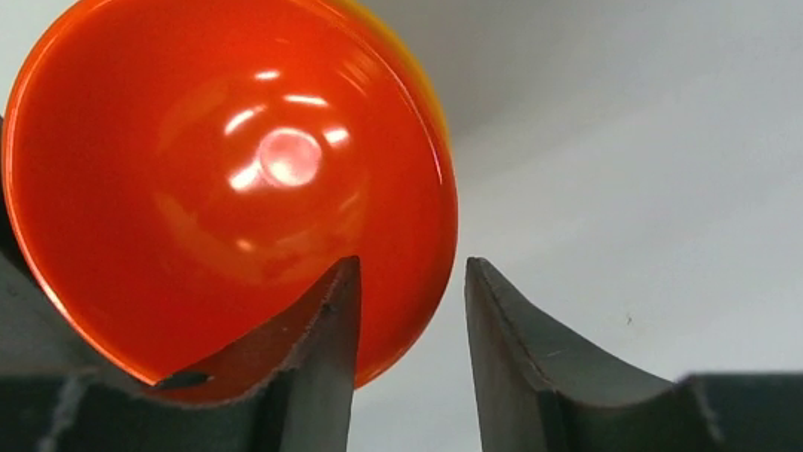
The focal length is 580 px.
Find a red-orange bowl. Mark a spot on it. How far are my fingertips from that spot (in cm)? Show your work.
Where the fingertips would meet: at (412, 266), depth ≈ 14.9 cm
Red-orange bowl: at (217, 168), depth ≈ 18.6 cm
Forward = object depth - fingertip depth = 18.6 - 14.9 = 3.7 cm
Right of the fingertips ≈ -6.3 cm
Down from the fingertips ≈ -2.7 cm
Straight-line distance = √(forward² + right² + down²) = √(3.7² + (-6.3)² + (-2.7)²) = 7.8 cm
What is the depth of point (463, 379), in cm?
26.5
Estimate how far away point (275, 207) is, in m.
0.189
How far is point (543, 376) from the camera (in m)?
0.074
